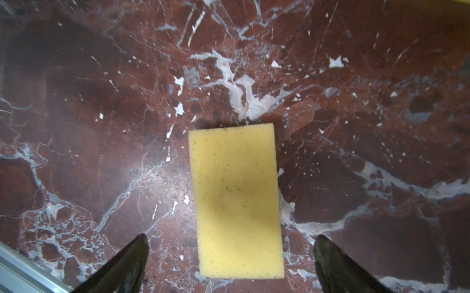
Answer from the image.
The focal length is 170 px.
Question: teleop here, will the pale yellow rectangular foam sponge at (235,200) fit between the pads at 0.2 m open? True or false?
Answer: True

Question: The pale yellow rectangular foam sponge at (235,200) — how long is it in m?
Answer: 0.120 m

